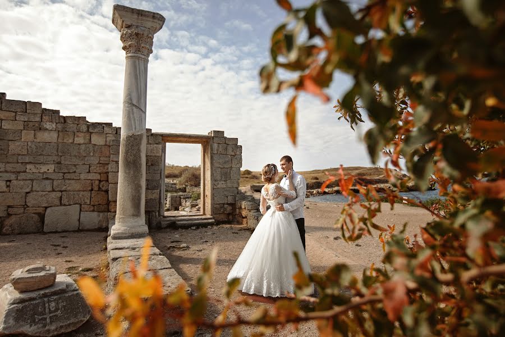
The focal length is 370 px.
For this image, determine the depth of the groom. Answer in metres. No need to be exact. 4.8 m
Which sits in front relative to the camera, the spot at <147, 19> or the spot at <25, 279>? The spot at <25, 279>
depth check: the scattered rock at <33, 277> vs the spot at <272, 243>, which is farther The spot at <272, 243>
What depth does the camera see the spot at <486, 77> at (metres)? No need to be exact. 1.2 m
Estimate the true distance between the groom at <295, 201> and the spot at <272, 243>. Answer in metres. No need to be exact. 0.7 m
